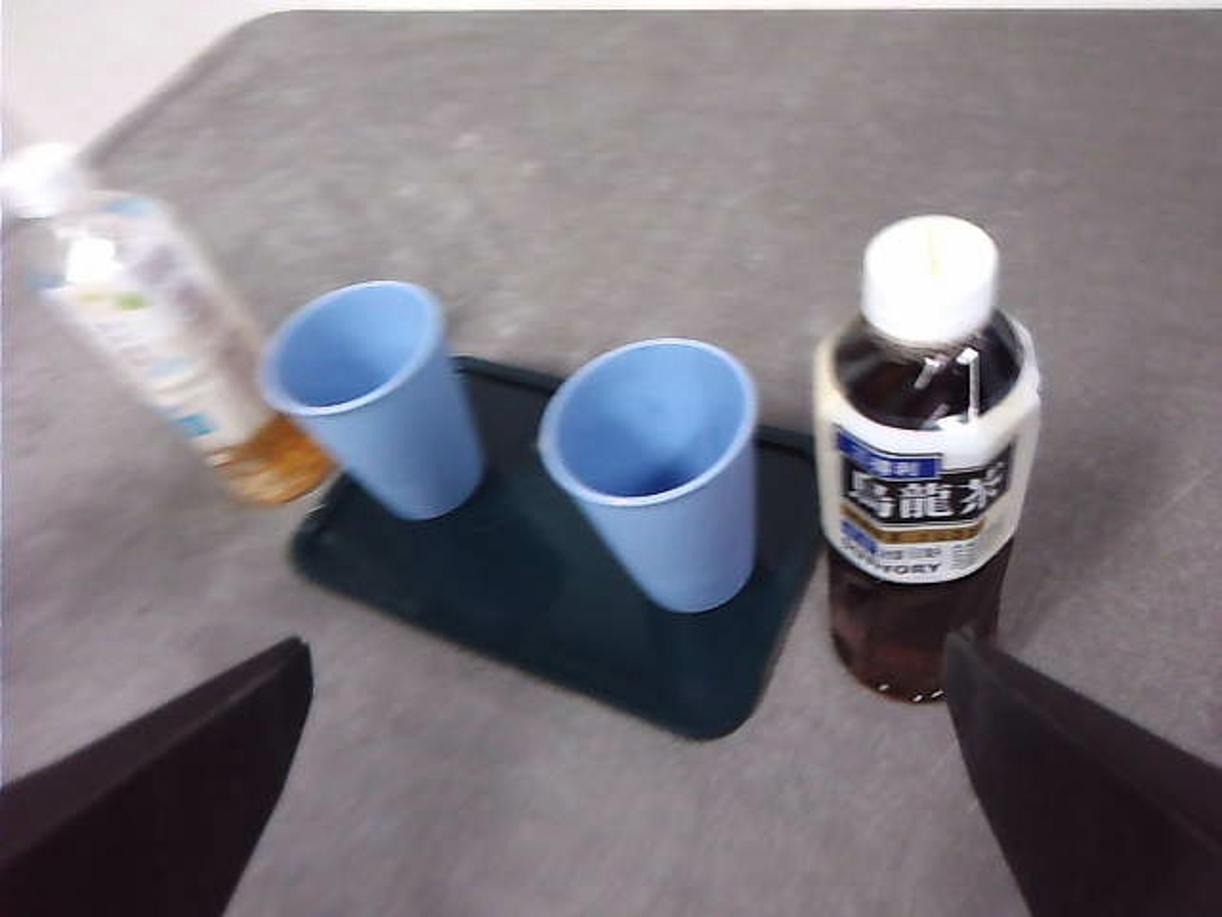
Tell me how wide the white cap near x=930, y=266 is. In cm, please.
3.1cm

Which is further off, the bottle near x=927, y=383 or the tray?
the tray

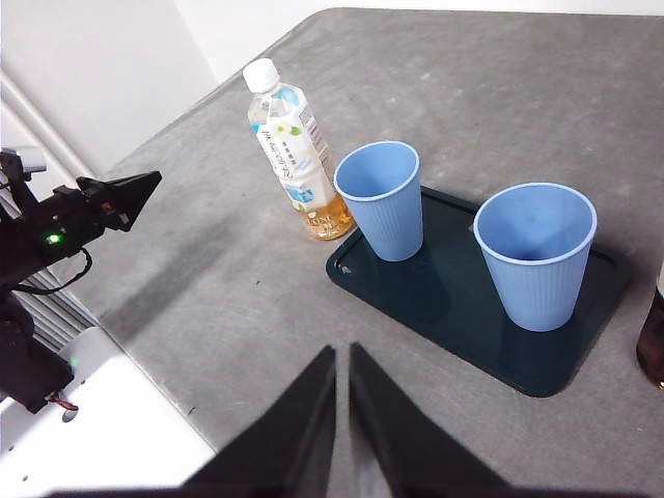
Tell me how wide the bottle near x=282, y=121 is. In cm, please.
5.8cm

